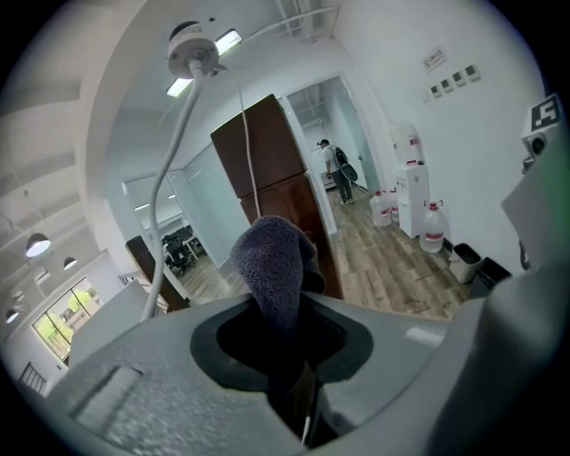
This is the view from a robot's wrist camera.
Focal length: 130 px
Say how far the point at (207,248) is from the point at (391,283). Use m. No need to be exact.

About 3.20 meters, straight-line.

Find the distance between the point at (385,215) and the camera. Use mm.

1835 millimeters or so.

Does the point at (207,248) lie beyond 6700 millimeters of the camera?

no

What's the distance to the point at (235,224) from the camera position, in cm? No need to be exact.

Its depth is about 274 centimeters.

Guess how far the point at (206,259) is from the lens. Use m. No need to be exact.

Around 3.76 meters.

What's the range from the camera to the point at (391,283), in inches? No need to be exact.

It's roughly 41 inches from the lens.

